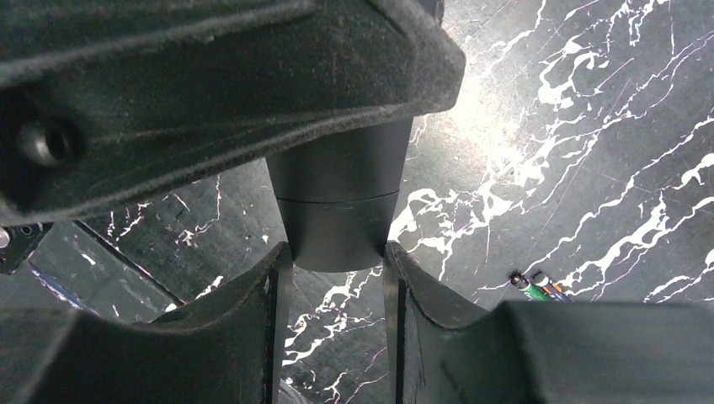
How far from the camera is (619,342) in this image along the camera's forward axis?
0.03m

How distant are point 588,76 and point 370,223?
7.88 inches

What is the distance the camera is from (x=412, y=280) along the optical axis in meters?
0.10

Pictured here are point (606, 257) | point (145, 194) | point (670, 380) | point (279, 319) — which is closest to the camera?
point (670, 380)

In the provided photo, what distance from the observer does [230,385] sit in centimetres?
6.6

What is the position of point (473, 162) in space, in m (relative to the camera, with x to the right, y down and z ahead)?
(0.082, -0.031, 0.257)

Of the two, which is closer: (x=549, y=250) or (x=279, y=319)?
(x=279, y=319)

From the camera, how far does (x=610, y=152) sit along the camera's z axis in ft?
0.82

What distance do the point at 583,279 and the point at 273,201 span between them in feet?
0.81

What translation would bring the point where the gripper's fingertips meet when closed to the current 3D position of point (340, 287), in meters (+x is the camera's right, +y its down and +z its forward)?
(-0.006, 0.048, 0.146)

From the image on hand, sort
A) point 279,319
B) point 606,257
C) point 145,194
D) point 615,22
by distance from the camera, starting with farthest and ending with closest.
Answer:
point 606,257 → point 615,22 → point 279,319 → point 145,194

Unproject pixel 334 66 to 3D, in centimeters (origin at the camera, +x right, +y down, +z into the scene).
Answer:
(-0.4, -2.3, 6.1)

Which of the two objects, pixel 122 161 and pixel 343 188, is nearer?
pixel 122 161

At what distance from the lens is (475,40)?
0.757ft

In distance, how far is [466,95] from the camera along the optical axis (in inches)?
9.53

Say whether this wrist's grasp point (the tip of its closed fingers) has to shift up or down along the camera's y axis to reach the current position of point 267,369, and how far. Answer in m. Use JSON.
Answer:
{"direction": "down", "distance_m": 0.024}

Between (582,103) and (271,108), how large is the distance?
24.6cm

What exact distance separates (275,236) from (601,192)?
242 mm

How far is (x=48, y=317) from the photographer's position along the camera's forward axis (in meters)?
0.03

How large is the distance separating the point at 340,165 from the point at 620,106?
233 mm

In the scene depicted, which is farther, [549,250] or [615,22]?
[549,250]

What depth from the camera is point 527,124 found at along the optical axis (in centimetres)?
24.6

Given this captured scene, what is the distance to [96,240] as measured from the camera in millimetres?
295

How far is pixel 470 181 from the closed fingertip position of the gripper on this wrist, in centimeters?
14.7

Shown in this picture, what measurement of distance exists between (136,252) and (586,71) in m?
0.35

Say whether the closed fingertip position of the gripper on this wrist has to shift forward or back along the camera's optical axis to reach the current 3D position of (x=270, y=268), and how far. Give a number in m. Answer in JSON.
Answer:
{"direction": "back", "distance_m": 0.040}

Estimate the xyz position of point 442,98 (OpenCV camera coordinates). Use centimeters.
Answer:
(1.7, -2.1, 7.2)
